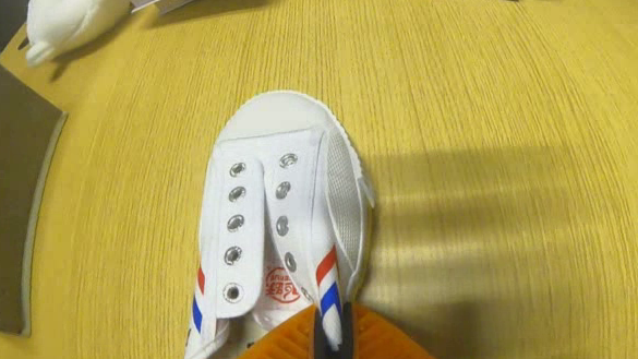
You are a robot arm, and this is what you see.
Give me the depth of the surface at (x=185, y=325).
roughly 20.4 cm
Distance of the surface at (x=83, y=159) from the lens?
roughly 28.9 cm
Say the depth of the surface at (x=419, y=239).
roughly 19.6 cm
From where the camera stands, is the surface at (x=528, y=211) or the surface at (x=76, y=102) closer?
the surface at (x=528, y=211)
